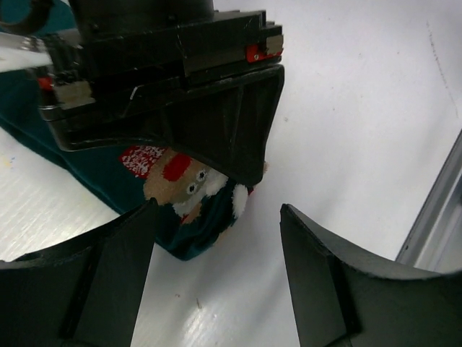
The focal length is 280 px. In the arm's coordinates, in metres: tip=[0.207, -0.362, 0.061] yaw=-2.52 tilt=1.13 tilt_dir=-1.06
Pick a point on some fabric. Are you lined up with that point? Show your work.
Fabric: at (201, 202)
Where the gripper would land if lowered straight down: (207, 215)
Error right in the image ≈ -0.004 m
Error up in the image ≈ 0.008 m
Image right, in the arm's axes = (cos(yaw), sin(yaw)) = (cos(-2.52), sin(-2.52)) = (-0.813, -0.582)
Image up, in the arm's axes = (-sin(yaw), cos(yaw)) = (0.582, -0.813)
Move = error right · image right + error up · image up = -0.004 · (-0.813, -0.582) + 0.008 · (0.582, -0.813) = (0.008, -0.004) m
Target = tip + move = (0.207, -0.362) + (0.008, -0.004) = (0.215, -0.366) m
Distance to move = √(0.008² + (-0.004)²) = 0.009 m
Lined up (within 0.02 m)? 0.009 < 0.02, so yes
